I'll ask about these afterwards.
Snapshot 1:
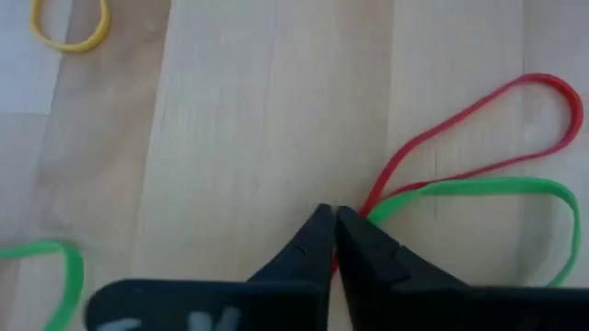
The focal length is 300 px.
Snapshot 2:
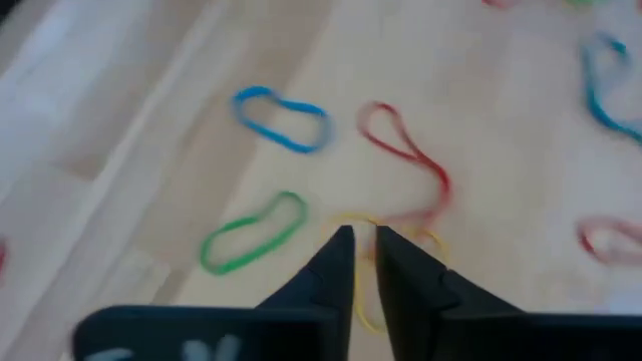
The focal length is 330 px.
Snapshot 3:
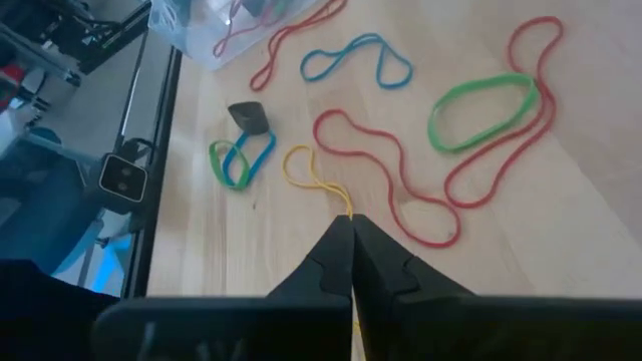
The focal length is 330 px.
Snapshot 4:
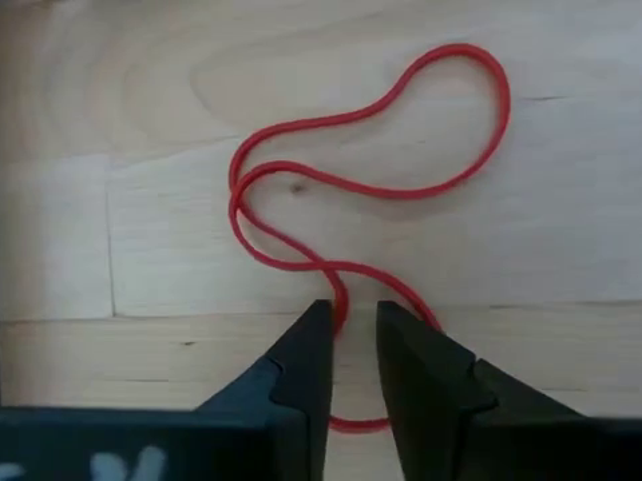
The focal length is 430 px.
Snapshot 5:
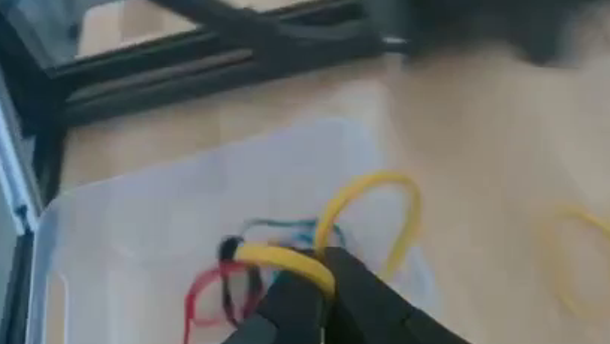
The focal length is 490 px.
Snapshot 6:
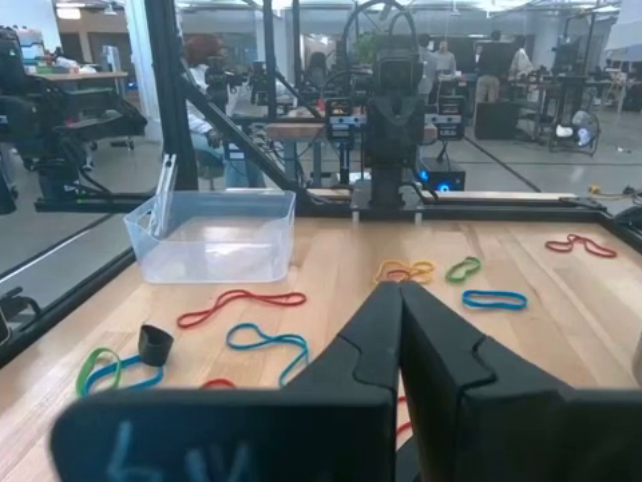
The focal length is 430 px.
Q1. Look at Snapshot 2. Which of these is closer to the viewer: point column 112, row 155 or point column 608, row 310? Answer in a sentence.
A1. Point column 112, row 155 and point column 608, row 310 differ in depth, and the closer of them is point column 608, row 310.

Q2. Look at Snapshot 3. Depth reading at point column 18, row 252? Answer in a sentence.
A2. In camera coordinates, point column 18, row 252 has a depth of 1196 mm.

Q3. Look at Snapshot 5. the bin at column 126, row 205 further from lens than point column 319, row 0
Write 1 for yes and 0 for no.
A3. 0

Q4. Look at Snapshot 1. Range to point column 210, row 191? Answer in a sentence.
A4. The camera is separated from point column 210, row 191 by 119 mm.

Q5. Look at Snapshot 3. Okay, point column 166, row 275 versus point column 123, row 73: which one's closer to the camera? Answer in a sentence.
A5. Out of point column 166, row 275 and point column 123, row 73, closest to the camera is point column 166, row 275.

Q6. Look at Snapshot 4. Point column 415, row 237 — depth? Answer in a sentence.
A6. The distance from the camera to point column 415, row 237 is 101 mm.

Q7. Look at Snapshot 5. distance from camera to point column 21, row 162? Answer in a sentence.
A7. The range from the camera to point column 21, row 162 is 358 mm.

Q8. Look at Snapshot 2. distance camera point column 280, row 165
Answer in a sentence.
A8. The z-distance from the camera to point column 280, row 165 is 221 mm.

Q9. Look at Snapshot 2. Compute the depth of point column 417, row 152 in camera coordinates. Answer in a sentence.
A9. The camera is separated from point column 417, row 152 by 223 mm.

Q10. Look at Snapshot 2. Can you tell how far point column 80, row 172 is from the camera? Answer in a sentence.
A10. The distance between the lens and point column 80, row 172 is 221 mm.

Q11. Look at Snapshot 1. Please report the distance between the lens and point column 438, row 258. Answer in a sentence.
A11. Along the camera's viewing axis, point column 438, row 258 is 108 mm out.

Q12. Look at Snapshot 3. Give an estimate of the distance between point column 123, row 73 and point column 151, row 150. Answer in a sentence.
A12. The vector from point column 123, row 73 to point column 151, row 150 has a length of 3236 mm.

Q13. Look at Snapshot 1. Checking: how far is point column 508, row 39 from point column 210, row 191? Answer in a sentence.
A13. As the crow flies, point column 508, row 39 to point column 210, row 191 is 132 mm.

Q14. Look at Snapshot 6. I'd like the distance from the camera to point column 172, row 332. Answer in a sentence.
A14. The distance between the lens and point column 172, row 332 is 440 mm.

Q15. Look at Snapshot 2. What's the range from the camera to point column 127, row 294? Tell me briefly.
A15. Point column 127, row 294 sits 198 mm from the camera.

